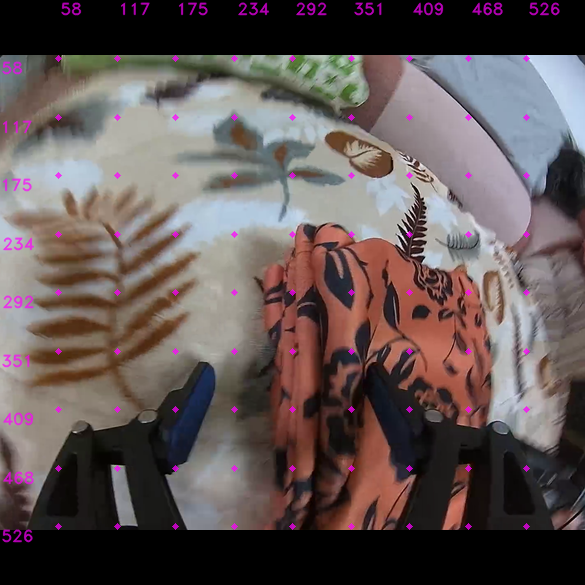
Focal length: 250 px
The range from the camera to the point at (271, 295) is 0.153 m.
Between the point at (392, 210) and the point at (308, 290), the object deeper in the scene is the point at (392, 210).
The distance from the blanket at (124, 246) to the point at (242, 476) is 0.154 m.
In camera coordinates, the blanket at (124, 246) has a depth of 0.134 m.
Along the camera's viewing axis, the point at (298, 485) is 0.086 m out.
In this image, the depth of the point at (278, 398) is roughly 0.117 m.
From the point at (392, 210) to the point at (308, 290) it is 0.248 m.
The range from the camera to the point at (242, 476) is 0.107 m.
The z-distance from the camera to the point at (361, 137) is 0.382 m.
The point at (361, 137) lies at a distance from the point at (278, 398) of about 0.442 m.
